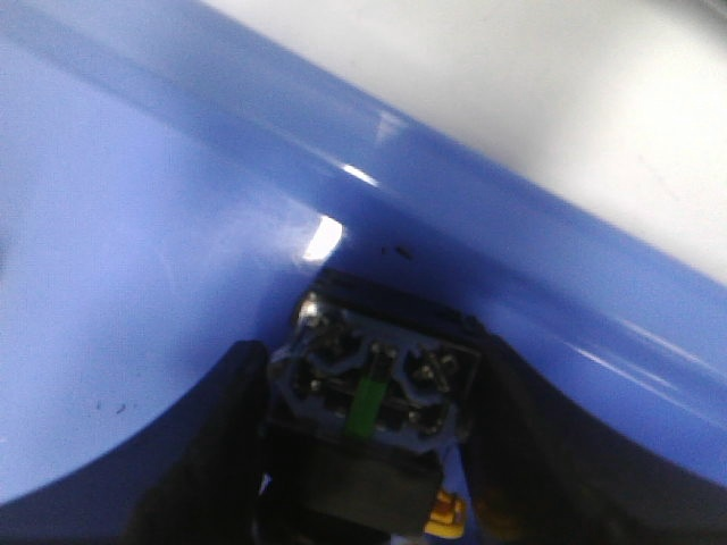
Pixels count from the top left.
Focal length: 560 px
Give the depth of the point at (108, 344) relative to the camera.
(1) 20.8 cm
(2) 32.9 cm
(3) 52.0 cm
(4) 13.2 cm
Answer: 4
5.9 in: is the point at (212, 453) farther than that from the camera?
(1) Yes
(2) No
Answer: 2
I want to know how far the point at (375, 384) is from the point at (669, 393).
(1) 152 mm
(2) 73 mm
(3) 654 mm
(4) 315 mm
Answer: 2
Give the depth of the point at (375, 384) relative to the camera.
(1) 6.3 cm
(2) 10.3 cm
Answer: 2
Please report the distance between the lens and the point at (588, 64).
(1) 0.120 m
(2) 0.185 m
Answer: 1
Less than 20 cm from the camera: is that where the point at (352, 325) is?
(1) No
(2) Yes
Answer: 2
